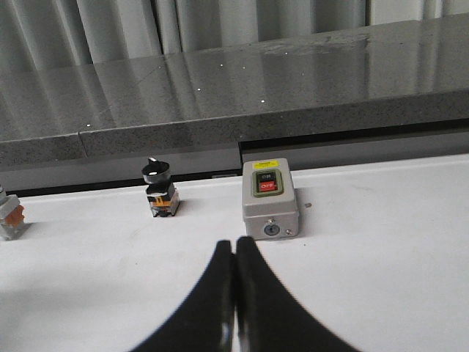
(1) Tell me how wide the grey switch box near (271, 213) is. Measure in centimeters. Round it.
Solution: 5
